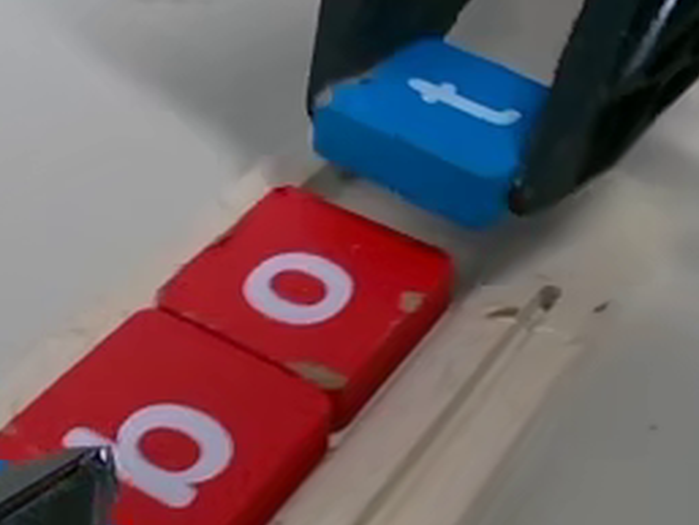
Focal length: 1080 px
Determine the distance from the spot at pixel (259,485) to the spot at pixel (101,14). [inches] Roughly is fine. 5 inches.
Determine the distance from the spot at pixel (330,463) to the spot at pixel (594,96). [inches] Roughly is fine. 2 inches.
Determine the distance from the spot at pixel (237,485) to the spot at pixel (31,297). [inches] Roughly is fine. 2 inches.
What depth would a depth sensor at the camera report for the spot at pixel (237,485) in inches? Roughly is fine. 5 inches.
